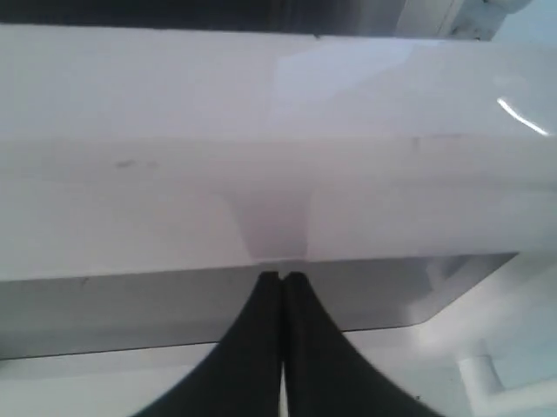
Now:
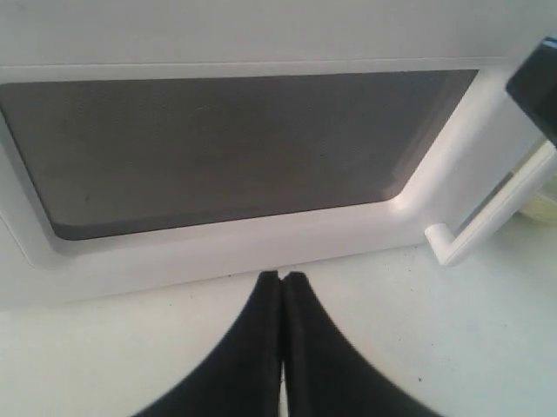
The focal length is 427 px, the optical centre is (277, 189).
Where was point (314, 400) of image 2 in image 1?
on the gripper
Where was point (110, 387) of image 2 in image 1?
out of view
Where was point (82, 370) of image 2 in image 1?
out of view
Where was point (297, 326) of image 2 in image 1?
on the gripper
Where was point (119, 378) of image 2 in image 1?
out of view
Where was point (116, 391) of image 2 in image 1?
out of view
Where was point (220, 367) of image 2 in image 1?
on the gripper
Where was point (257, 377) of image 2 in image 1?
on the gripper
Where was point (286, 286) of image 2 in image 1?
on the gripper
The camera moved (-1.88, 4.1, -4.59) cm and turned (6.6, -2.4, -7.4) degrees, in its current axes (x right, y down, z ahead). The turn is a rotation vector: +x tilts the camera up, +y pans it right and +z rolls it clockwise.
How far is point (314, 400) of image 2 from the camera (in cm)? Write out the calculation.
Match in image 1: it moves with the camera, so can't triangulate
Depth ≈ 6.2 cm
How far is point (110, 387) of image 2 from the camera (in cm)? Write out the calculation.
Match in image 1: out of view, so can't triangulate
Depth ≈ 28.2 cm
